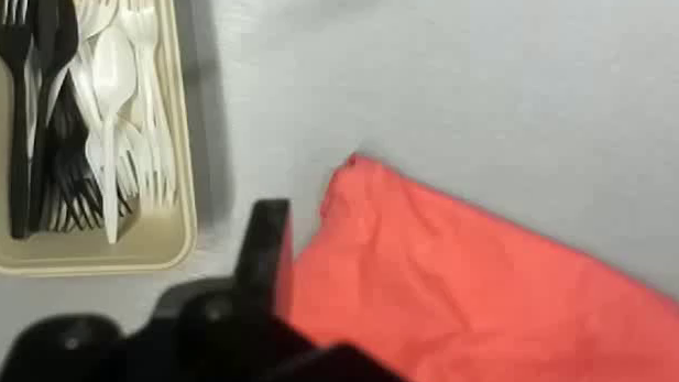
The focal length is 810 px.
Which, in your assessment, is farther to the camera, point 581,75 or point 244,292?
point 581,75

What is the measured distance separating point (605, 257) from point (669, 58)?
0.445ft

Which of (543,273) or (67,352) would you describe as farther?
(543,273)

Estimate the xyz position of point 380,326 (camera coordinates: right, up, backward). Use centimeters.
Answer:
(2.7, -9.0, -55.0)

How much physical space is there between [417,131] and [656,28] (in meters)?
0.164

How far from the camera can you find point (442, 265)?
0.539 meters

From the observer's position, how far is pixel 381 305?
0.547 m

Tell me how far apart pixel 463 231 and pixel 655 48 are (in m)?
0.169

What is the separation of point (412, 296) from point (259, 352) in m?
0.442

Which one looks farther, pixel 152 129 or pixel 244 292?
pixel 152 129

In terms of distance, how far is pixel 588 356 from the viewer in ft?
1.737

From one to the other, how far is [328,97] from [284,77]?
0.107 ft

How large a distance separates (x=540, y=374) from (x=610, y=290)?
2.80 inches

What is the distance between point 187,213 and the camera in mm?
520

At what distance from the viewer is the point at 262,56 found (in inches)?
21.14

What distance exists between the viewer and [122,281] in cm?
59.2

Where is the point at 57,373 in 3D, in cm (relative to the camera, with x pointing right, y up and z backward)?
(-3.5, -2.3, -10.3)

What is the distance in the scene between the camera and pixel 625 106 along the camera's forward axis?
513mm

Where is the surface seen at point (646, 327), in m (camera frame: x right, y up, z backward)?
(0.197, -0.087, -0.523)

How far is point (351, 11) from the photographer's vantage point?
521mm

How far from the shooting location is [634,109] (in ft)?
1.682
